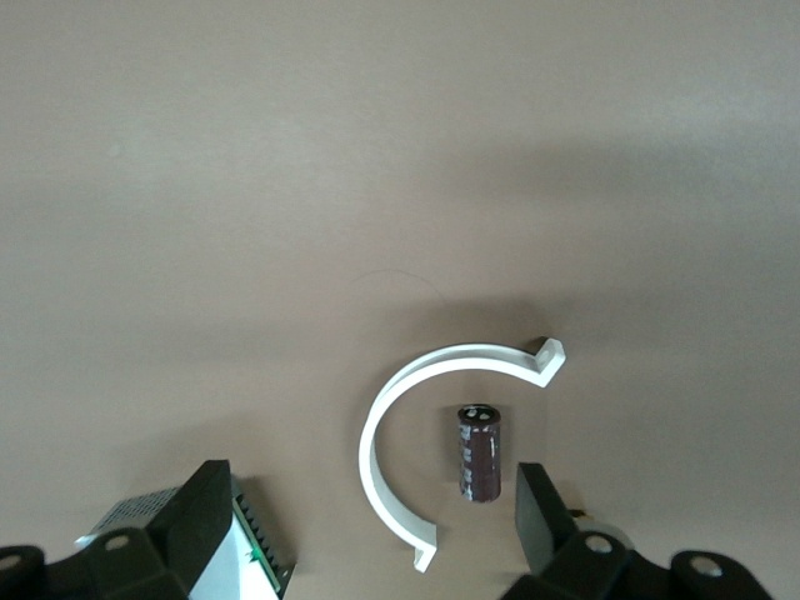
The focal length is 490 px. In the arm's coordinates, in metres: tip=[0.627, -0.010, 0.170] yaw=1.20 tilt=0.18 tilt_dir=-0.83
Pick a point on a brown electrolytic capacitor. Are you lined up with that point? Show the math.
Brown electrolytic capacitor: at (479, 419)
Spot straight below the gripper: (408, 333)
Offset right in the image ≈ 0.048 m
Offset up in the image ≈ -0.054 m
Image right, in the arm's axes = (cos(yaw), sin(yaw)) = (cos(1.20), sin(1.20)) = (0.362, 0.932)
Image up, in the arm's axes = (-sin(yaw), cos(yaw)) = (-0.932, 0.362)
Move = offset right × image right + offset up × image up = 0.048 × (0.362, 0.932) + (-0.054) × (-0.932, 0.362) = (0.068, 0.025) m
Target = tip + move = (0.627, -0.010) + (0.068, 0.025) = (0.695, 0.015) m
Length of the move = √(0.068² + 0.025²) = 0.072 m
Lined up (within 0.02 m)? 0.072 ≥ 0.02, so no
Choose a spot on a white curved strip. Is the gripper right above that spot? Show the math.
White curved strip: at (538, 369)
Spot straight below the gripper: (408, 333)
Offset right in the image ≈ 0.085 m
Offset up in the image ≈ -0.016 m
Image right, in the arm's axes = (cos(yaw), sin(yaw)) = (cos(1.20), sin(1.20)) = (0.362, 0.932)
Image up, in the arm's axes = (-sin(yaw), cos(yaw)) = (-0.932, 0.362)
Move = offset right × image right + offset up × image up = 0.085 × (0.362, 0.932) + (-0.016) × (-0.932, 0.362) = (0.046, 0.073) m
Target = tip + move = (0.627, -0.010) + (0.046, 0.073) = (0.673, 0.063) m
Length of the move = √(0.046² + 0.073²) = 0.086 m
Lined up (within 0.02 m)? 0.086 ≥ 0.02, so no
